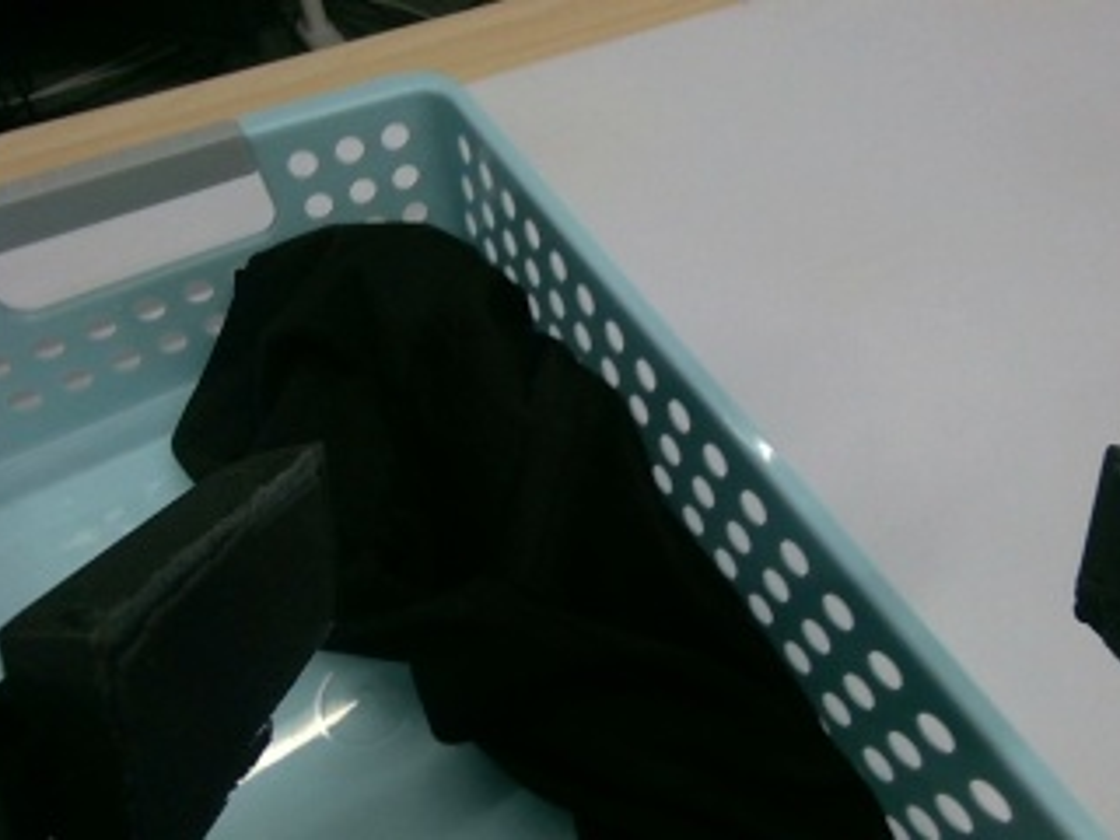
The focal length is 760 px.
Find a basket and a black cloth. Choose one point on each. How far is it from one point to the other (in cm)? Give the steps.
Basket: at (64, 271), depth ≈ 29.6 cm
Black cloth: at (530, 582), depth ≈ 18.7 cm
Gap in the image plane ≈ 22.3 cm
Depth gap = 29.6 - 18.7 = 10.9 cm
Straight-line distance = √(gap in the image plane² + depth gap²) = √(22.3² + 10.9²) = 24.8 cm
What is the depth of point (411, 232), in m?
0.231
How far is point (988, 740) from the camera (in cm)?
14.1
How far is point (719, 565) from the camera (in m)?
0.206
